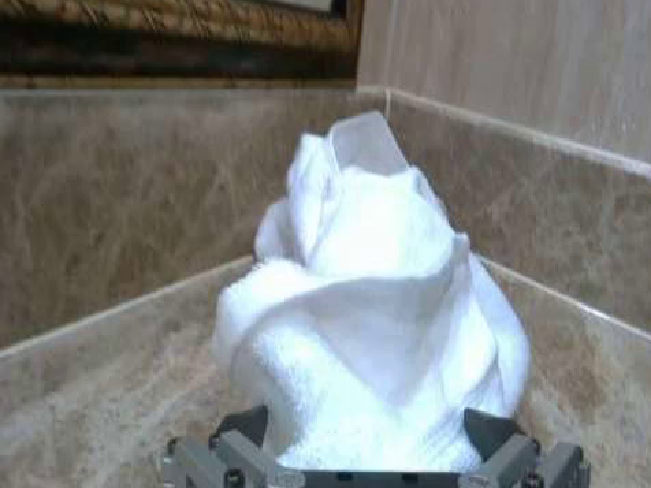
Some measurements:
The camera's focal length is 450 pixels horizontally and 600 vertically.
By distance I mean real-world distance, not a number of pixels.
Distance between the spot at pixel x=234, y=103 and the spot at pixel x=123, y=227 please
No need to be exact.
Answer: 12 centimeters
Distance between the spot at pixel x=462, y=28 and the spot at pixel x=646, y=427 please
No need to be exact.
Answer: 35 centimeters
Distance between the spot at pixel x=449, y=268 and the spot at pixel x=43, y=18 please
No need to be exact.
Answer: 24 centimeters
How far into the scene is the spot at pixel x=646, y=427, counting from the camera? No need to be exact.
Answer: 31 centimeters
